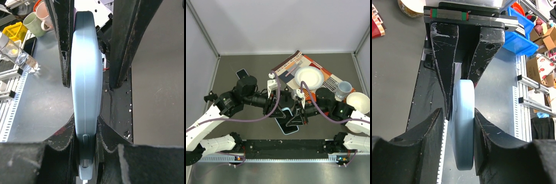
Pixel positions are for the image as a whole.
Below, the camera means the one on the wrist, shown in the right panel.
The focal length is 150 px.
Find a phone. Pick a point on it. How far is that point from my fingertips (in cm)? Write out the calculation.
Where the fingertips would meet: at (456, 111), depth ~ 14.9 cm
Phone: at (464, 126), depth ~ 11.5 cm
Ahead = object depth - fingertip depth = 11.5 - 14.9 = -3.4 cm
Right of the fingertips ~ 0.6 cm
Down from the fingertips ~ 0.7 cm
Distance = sqrt(ahead**2 + right**2 + down**2) = sqrt((-3.4)**2 + 0.6**2 + 0.7**2) = 3.5 cm
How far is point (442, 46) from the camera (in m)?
0.124
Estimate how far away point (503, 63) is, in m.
0.760
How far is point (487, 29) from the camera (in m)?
0.120
